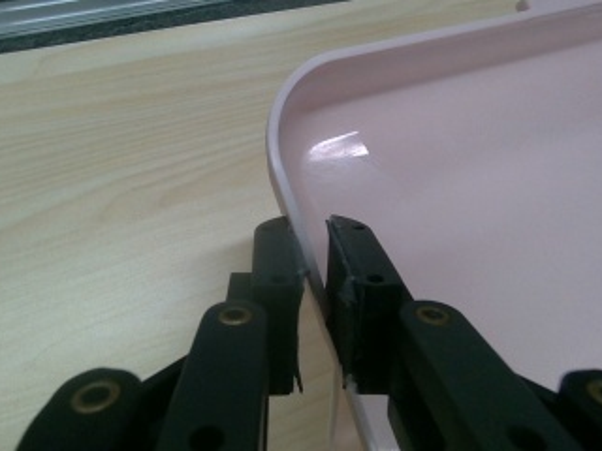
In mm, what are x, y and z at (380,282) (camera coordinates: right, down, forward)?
(15, 11, 79)

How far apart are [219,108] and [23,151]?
11.4 centimetres

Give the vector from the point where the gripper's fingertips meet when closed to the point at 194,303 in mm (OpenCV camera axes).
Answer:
(-59, 36, 105)

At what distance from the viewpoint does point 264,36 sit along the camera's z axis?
268 mm

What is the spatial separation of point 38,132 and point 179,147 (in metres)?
0.079

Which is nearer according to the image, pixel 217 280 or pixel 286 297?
pixel 286 297

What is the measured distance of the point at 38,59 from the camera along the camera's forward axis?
22.7cm

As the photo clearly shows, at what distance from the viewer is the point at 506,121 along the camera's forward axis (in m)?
0.190

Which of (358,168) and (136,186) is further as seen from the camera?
(136,186)

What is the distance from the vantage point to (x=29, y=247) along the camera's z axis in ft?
0.664

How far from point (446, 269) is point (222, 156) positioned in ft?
0.458

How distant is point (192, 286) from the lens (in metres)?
0.219

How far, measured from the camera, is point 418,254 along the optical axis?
173mm

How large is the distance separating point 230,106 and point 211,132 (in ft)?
0.071

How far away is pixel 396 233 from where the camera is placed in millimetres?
172

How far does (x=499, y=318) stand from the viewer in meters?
0.177

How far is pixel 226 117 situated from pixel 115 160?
71mm

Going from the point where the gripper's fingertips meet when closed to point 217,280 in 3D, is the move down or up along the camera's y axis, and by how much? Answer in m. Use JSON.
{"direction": "down", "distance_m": 0.024}

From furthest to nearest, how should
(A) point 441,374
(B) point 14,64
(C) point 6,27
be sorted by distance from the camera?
(C) point 6,27 → (B) point 14,64 → (A) point 441,374

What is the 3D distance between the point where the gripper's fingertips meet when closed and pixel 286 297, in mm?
34

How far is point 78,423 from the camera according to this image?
0.168 ft

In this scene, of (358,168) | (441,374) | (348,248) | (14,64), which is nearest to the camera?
(441,374)

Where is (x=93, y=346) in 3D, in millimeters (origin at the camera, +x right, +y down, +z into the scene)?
(-106, 62, 200)

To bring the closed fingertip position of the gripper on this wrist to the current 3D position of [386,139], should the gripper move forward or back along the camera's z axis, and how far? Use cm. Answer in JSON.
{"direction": "forward", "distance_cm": 6.3}

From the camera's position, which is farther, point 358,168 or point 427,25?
point 427,25

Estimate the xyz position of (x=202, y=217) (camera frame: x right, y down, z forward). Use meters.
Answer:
(-0.057, -0.005, 0.230)

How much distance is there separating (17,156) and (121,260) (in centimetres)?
8.2
